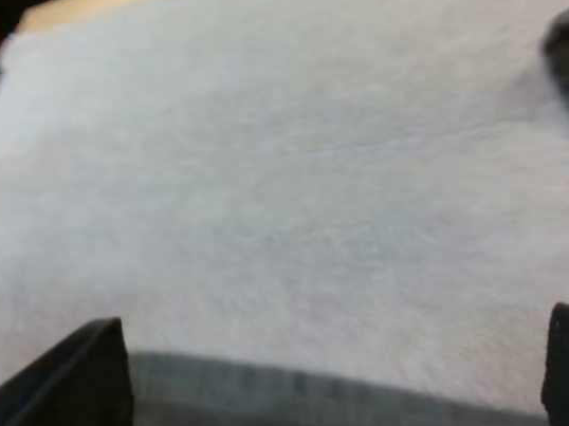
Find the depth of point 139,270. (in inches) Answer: That's 16.3 in.
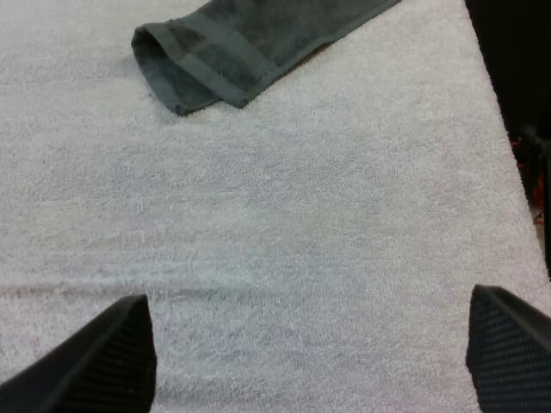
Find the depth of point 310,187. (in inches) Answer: That's 16.5 in.
